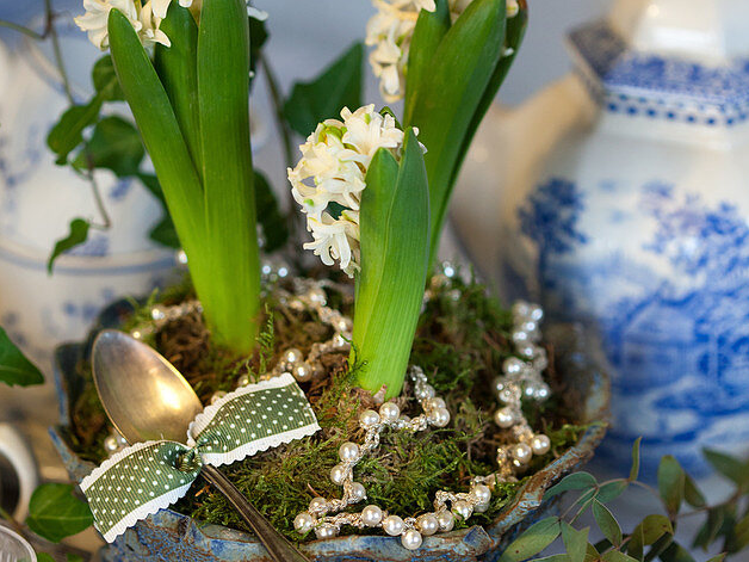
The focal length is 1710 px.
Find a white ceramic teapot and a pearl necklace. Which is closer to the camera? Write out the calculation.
White ceramic teapot: pixel (32, 201), depth: about 73.1 cm
Pearl necklace: pixel (397, 417), depth: about 57.3 cm
Comparison: 57.3 < 73.1
Closer: pearl necklace
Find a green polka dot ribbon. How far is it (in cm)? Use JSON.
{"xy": [206, 445], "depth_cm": 56.7}
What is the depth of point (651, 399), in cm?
69.3
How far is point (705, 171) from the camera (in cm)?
68.4
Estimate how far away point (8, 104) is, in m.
0.740
